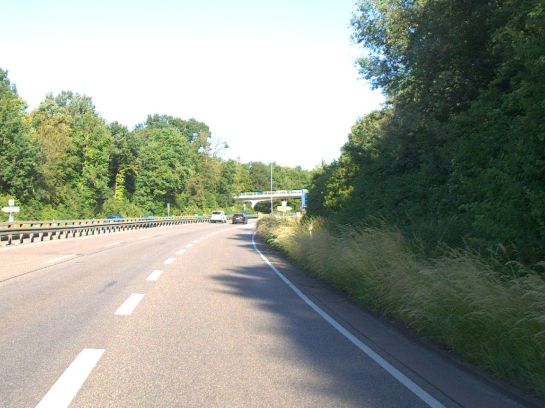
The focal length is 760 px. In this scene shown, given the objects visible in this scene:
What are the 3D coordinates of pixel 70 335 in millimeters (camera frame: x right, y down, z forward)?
(-2580, 1608, 9557)

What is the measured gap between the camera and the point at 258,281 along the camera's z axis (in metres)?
17.9

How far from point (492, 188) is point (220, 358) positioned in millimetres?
10896

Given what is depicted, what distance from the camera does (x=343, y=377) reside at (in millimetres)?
7529

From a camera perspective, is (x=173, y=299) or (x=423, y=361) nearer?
(x=423, y=361)

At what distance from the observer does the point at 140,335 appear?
9658 mm

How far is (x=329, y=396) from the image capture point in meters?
6.60

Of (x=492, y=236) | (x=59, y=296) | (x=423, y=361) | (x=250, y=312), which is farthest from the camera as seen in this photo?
(x=492, y=236)

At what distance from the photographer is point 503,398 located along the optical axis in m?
6.88

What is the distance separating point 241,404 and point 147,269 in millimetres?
15138

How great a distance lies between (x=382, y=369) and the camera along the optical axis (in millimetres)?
7994

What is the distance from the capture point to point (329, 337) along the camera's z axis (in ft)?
32.9

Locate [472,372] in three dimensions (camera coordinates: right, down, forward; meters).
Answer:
(2.02, 1.64, 7.95)

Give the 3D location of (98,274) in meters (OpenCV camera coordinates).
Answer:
(-4.38, 1.68, 18.89)

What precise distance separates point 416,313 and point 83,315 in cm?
522

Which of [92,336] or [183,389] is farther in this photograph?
[92,336]

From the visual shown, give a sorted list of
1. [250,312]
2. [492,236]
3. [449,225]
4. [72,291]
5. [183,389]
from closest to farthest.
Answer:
[183,389] < [250,312] < [72,291] < [492,236] < [449,225]

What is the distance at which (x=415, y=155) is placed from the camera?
29774 millimetres

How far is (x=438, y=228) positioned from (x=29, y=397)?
16303 millimetres

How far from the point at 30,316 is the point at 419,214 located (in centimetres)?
1741

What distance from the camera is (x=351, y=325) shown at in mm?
11042

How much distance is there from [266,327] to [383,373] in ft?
10.9

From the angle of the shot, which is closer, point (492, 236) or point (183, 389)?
point (183, 389)
